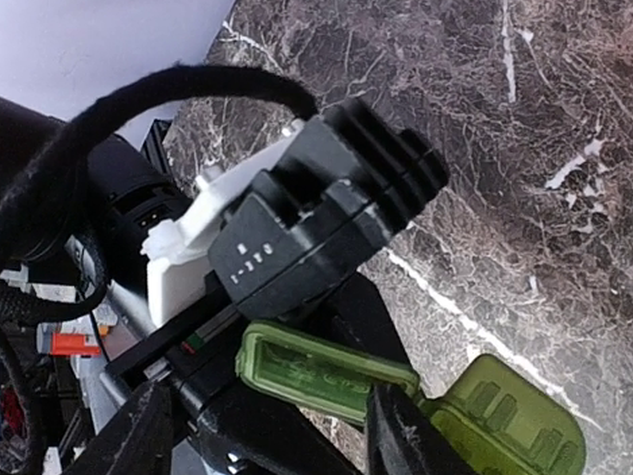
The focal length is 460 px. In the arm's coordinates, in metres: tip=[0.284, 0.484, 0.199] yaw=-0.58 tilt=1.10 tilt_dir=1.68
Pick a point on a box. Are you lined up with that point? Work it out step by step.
Box: pixel (509, 427)
Going straight down, the gripper lands at: (268, 404)
Gap right in the image ≈ 0.043 m
Gap up in the image ≈ -0.006 m
Image right, in the arm's axes = (cos(yaw), sin(yaw)) = (cos(-0.58), sin(-0.58)) = (0.836, -0.548)
Image up, in the arm's axes = (-sin(yaw), cos(yaw)) = (0.548, 0.836)
Move = gap right × image right + gap up × image up = 0.043 × (0.836, -0.548) + (-0.006) × (0.548, 0.836) = (0.033, -0.029) m
New position = tip + move = (0.284, 0.484) + (0.033, -0.029) = (0.317, 0.455) m
Length of the move = √(0.033² + (-0.029)²) = 0.044 m
Lined up (within 0.02 m)? 0.044 ≥ 0.02, so no
